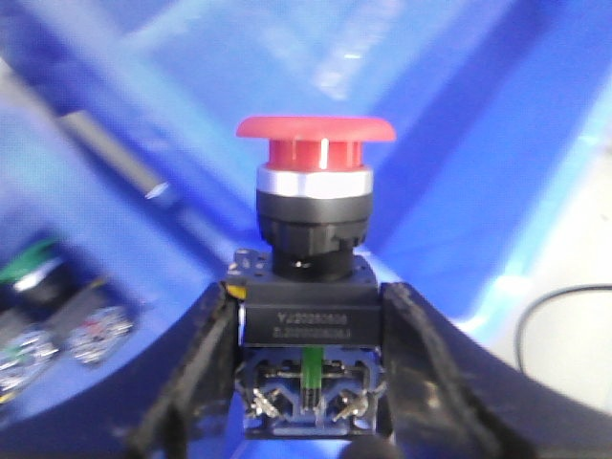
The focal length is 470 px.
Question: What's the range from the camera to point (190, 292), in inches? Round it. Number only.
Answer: 7

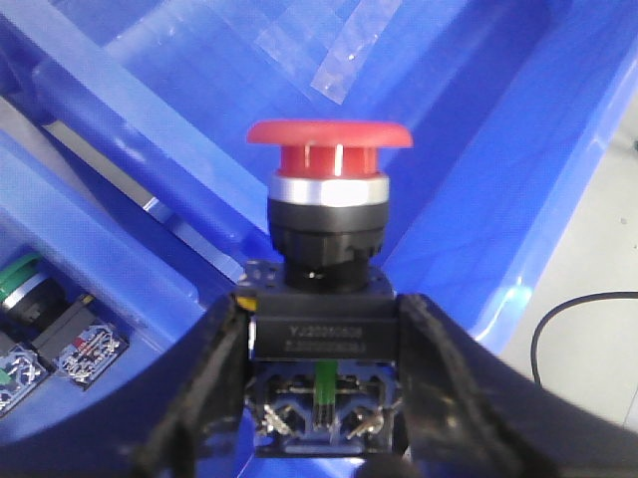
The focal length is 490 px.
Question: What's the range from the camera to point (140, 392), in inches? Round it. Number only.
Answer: 3

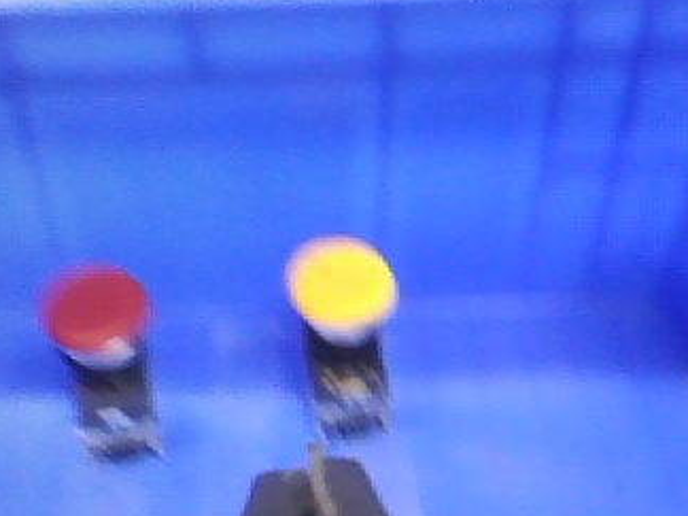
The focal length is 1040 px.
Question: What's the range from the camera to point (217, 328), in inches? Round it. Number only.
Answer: 18

